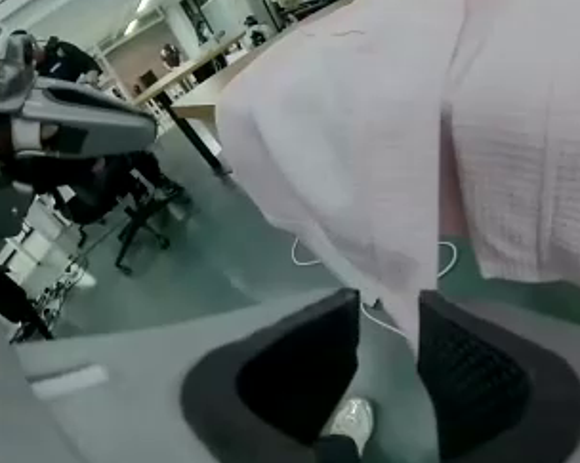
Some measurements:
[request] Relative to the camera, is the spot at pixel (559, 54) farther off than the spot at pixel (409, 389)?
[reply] No
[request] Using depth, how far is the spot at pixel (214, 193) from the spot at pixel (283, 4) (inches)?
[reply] 161.5 in
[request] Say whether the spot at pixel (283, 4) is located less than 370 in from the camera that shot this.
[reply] Yes
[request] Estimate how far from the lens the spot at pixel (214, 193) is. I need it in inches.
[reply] 83.9 in
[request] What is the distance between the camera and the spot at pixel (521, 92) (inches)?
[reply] 3.0 in
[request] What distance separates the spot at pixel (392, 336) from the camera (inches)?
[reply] 33.0 in
